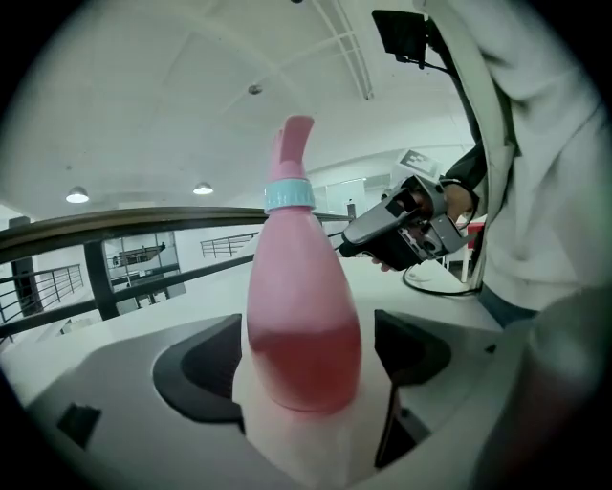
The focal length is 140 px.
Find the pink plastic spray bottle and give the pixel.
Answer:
(304, 325)

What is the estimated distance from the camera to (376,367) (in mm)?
118

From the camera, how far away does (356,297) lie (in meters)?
0.279

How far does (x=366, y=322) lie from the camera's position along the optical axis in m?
0.197

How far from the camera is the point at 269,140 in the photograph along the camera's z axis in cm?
273.6
